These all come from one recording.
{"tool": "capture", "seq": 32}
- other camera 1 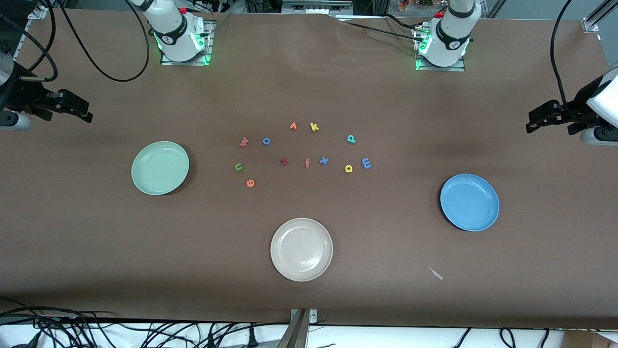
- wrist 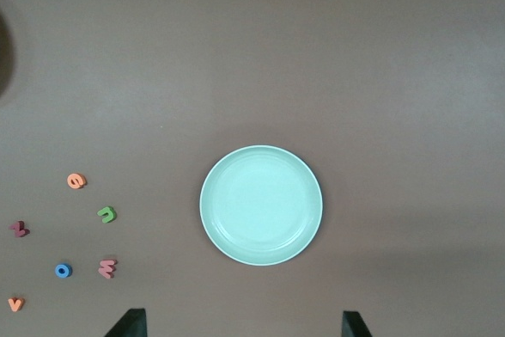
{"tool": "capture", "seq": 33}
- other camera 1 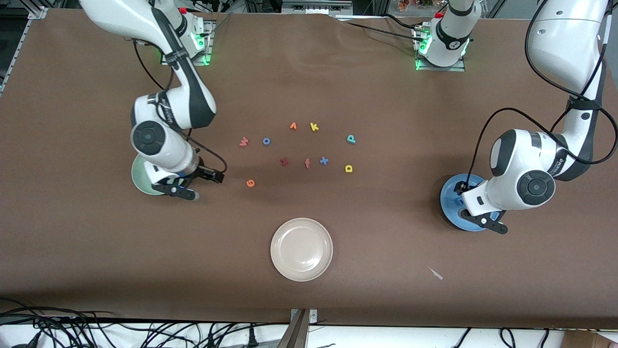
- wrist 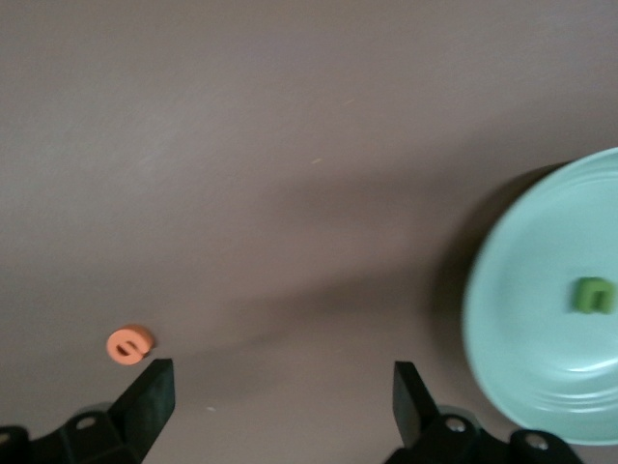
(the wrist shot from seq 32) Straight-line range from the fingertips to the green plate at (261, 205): 39.7 cm.
